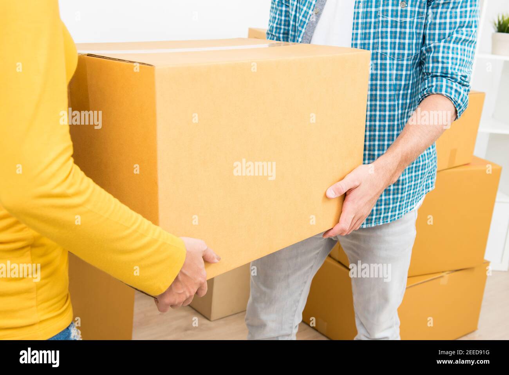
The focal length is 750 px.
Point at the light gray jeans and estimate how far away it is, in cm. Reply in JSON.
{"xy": [307, 259], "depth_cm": 211.7}
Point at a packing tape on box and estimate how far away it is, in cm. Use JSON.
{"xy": [181, 49], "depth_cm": 158.8}
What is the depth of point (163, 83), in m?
1.358
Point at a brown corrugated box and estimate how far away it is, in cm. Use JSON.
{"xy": [218, 140], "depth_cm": 146.6}
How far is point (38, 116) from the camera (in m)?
1.246
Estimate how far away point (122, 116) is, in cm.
143.1
